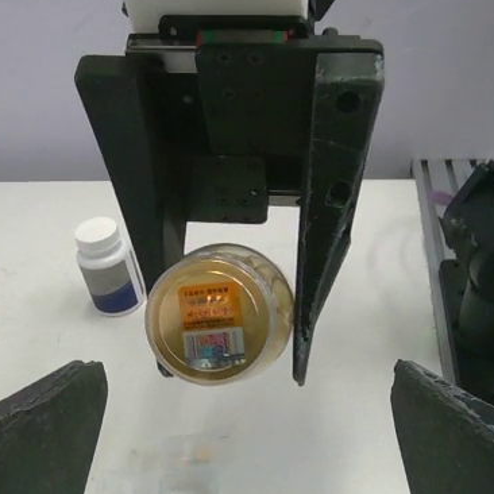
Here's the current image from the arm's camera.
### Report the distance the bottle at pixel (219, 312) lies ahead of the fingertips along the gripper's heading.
20 mm.

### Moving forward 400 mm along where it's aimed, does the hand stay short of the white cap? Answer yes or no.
No.

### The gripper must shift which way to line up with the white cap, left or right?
Left.

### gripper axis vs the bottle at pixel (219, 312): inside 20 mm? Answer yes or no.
Yes.

